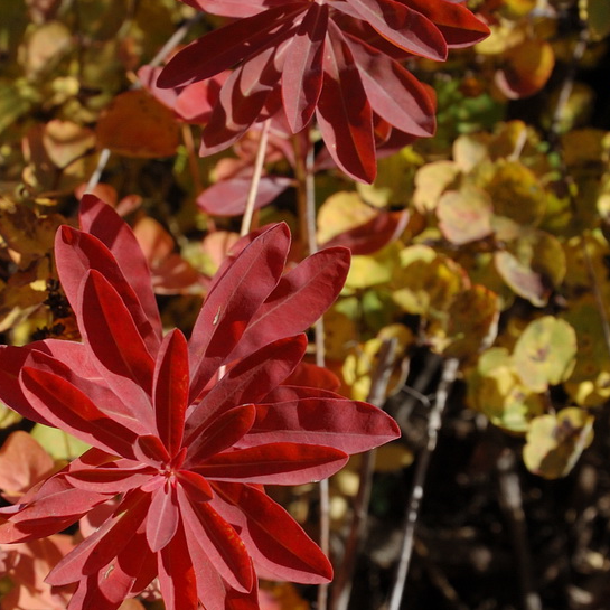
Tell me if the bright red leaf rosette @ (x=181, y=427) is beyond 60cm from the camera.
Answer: No
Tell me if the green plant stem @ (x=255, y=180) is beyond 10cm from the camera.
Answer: Yes
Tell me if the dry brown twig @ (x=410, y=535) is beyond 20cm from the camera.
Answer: Yes
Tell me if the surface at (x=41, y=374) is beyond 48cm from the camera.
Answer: No
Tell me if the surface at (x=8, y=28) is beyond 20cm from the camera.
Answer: Yes
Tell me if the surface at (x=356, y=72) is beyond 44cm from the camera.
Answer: No
